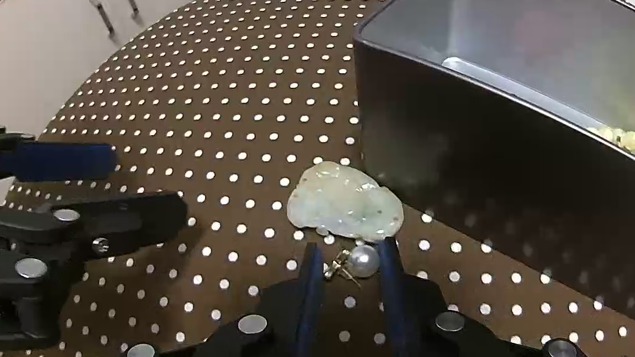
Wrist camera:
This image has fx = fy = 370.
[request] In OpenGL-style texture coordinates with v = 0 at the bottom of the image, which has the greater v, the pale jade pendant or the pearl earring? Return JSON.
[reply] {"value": "the pale jade pendant"}
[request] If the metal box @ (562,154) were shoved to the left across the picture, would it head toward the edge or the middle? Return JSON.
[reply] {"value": "the middle"}
